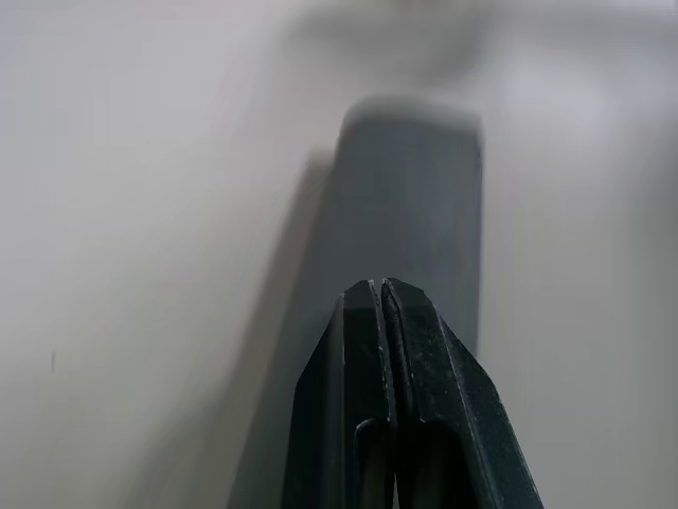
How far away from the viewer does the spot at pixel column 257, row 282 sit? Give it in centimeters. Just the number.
14.0

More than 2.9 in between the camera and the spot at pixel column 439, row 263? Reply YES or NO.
YES

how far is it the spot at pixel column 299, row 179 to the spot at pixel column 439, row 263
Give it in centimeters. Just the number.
6.4

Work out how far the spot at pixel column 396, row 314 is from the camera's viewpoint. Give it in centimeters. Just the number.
7.3

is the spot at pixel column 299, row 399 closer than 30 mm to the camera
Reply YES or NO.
NO

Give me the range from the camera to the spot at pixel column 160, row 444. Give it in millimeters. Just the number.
115

